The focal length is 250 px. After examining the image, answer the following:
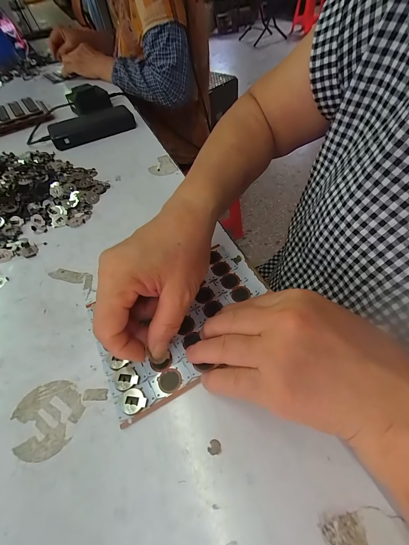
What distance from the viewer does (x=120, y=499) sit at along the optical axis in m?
0.154

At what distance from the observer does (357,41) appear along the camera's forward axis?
0.599 feet

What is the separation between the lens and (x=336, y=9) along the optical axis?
0.616ft

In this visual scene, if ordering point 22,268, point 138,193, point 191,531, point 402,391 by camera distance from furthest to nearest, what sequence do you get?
point 138,193 > point 22,268 > point 191,531 > point 402,391

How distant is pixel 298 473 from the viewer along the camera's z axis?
155mm

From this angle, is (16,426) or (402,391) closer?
(402,391)

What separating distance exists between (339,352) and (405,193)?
0.377 ft

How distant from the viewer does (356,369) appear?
0.130 m

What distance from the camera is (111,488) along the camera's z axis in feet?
0.519

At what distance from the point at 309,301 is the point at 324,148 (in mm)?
168

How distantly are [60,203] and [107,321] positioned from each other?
0.851 feet

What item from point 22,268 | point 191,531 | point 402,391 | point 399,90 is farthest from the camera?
point 22,268

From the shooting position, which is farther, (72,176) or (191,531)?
(72,176)

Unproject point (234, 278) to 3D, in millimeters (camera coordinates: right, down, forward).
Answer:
(30, 6, 247)

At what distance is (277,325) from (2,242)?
0.344 metres

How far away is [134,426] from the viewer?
17.8 centimetres

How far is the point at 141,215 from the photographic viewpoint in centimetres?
32.8

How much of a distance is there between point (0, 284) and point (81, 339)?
0.130 meters

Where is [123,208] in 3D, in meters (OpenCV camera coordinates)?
(-0.113, -0.089, 0.344)

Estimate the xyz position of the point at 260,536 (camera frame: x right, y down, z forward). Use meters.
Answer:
(0.032, 0.149, 0.140)

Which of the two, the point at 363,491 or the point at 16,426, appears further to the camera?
the point at 16,426

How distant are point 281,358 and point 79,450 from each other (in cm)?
15.6

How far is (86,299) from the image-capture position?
0.821 feet
